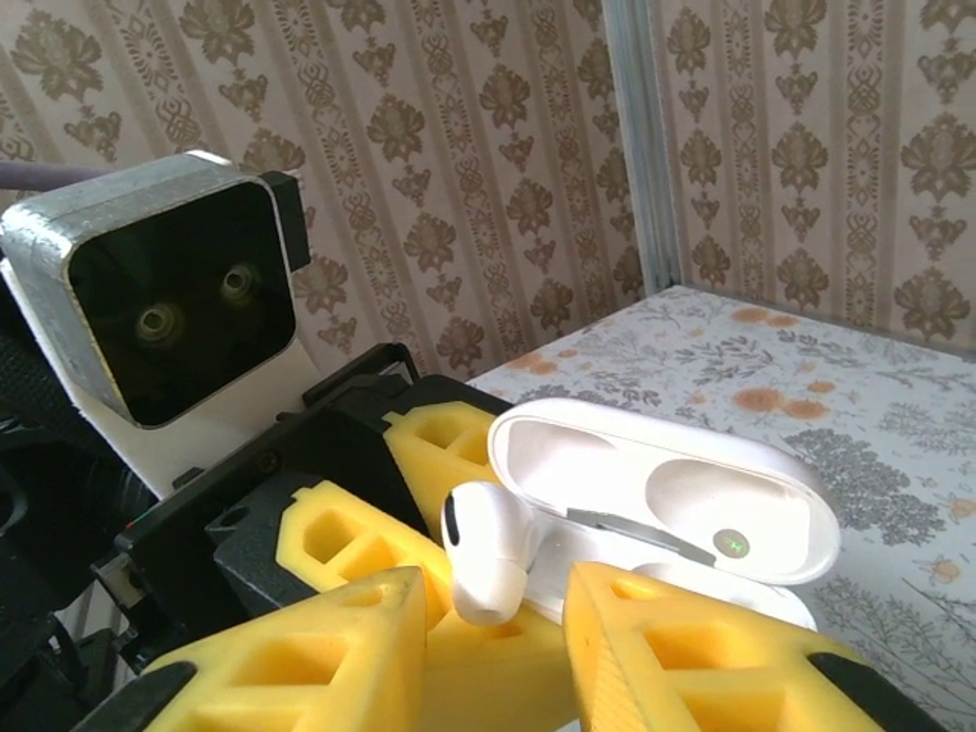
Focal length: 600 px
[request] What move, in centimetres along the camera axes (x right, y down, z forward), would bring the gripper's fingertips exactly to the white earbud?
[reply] -0.2, -1.1, -0.4
